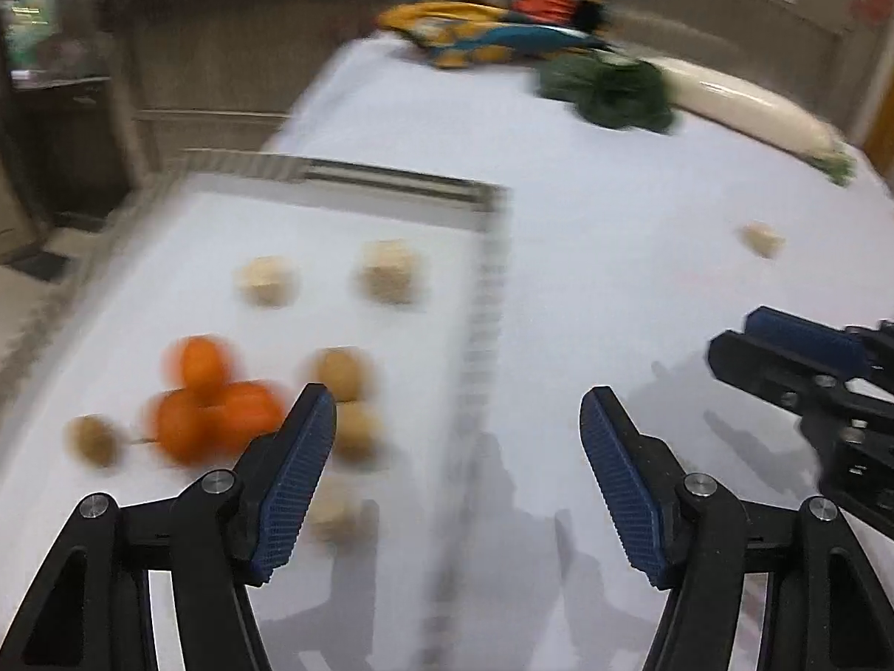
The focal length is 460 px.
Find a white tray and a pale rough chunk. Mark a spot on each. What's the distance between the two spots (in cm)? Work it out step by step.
White tray: at (345, 628), depth ≈ 12.7 cm
Pale rough chunk: at (390, 264), depth ≈ 21.9 cm
Gap across the image ≈ 13.4 cm
Depth gap = 21.9 − 12.7 = 9.2 cm
Distance = √(gap across the image² + depth gap²) = √(13.4² + 9.2²) = 16.3 cm
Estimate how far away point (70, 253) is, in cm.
123.6
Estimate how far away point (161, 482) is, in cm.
15.3
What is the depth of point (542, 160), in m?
0.363
